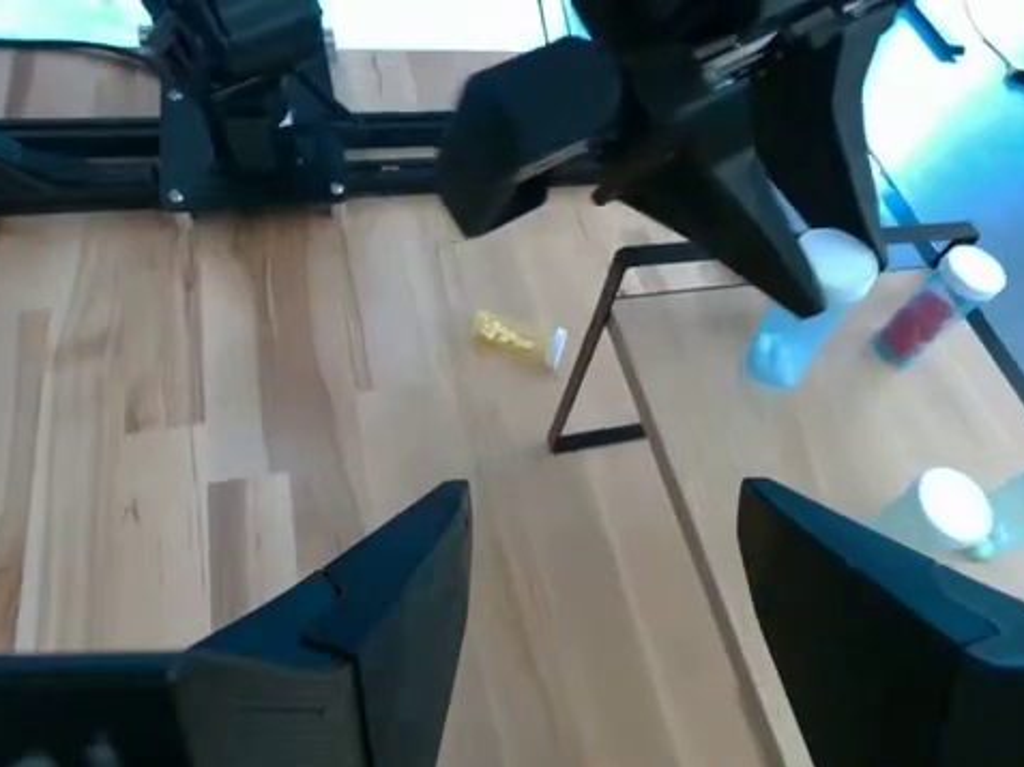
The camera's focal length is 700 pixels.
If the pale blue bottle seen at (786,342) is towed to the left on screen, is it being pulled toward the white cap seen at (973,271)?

No.

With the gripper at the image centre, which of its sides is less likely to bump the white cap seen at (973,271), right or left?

Left.

